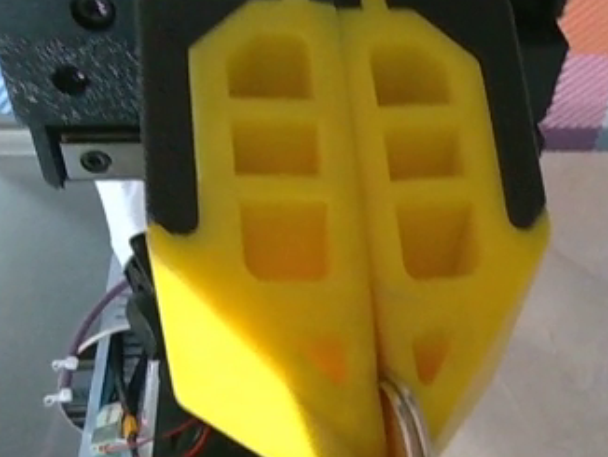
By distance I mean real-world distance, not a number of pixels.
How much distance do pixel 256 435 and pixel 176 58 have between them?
0.158 feet

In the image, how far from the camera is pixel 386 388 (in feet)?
0.270

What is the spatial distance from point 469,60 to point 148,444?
444 millimetres

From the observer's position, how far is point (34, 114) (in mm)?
136

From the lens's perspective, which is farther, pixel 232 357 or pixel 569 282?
pixel 569 282

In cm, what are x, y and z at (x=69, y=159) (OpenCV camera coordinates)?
(-4.2, -1.2, 14.5)

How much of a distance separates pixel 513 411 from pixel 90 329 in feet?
1.054

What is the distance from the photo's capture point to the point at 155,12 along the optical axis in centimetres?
10.1

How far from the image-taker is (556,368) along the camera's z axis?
53.6 cm

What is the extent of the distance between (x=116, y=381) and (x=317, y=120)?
1.572ft

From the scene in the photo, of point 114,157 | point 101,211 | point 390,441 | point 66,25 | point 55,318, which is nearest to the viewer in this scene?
point 390,441

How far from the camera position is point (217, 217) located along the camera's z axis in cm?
8.8

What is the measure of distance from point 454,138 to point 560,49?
5.8cm

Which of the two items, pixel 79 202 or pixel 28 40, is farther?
pixel 79 202

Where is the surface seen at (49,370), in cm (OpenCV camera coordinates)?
(-18.1, 10.3, 54.6)

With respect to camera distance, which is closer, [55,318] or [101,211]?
[55,318]

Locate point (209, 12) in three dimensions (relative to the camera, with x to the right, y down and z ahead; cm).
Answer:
(-1.2, -2.8, 10.2)

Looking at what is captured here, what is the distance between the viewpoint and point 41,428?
513 mm

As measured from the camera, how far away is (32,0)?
12.3cm

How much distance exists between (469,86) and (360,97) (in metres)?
0.015

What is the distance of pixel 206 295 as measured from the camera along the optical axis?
8.5cm

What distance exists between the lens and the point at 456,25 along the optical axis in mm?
106

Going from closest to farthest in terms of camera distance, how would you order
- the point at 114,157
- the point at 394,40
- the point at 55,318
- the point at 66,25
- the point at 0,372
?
the point at 394,40, the point at 66,25, the point at 114,157, the point at 0,372, the point at 55,318
